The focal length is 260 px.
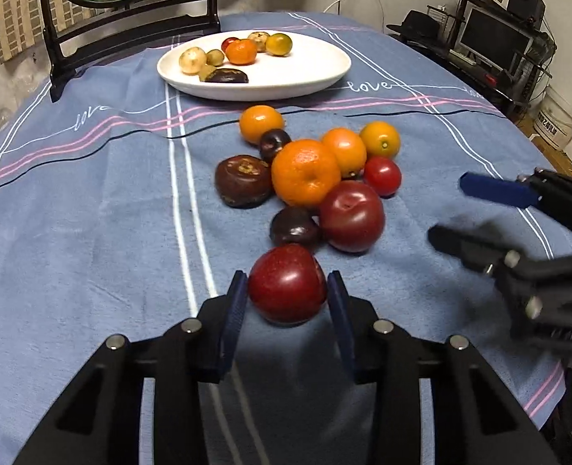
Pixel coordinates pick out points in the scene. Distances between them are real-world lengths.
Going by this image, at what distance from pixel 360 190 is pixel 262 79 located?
0.23 metres

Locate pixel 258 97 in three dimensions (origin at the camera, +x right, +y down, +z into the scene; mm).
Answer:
(-26, -130, 226)

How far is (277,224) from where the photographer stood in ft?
0.48

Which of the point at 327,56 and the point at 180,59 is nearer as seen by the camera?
the point at 180,59

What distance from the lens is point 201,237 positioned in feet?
0.53

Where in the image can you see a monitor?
[493,39]

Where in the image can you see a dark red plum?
[287, 285]

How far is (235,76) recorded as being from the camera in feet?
0.73

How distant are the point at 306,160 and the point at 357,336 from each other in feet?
0.35

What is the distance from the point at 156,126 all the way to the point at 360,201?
0.693 feet

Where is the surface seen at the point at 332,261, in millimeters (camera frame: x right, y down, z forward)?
(28, 18, 155)

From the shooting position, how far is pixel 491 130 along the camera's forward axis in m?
0.27

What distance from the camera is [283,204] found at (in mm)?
178

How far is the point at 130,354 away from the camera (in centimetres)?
6.6

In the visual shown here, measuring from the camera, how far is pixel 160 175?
18.3 cm

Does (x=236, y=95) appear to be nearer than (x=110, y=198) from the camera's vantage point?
No

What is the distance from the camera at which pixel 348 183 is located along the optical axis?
0.477ft

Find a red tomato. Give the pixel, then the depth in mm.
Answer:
[382, 175], 177 mm

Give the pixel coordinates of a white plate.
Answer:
(307, 73)

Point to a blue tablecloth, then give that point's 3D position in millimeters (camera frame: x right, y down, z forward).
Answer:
(74, 217), at (-168, -7, 156)

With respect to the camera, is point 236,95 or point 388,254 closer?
point 388,254

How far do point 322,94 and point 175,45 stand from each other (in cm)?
34.8
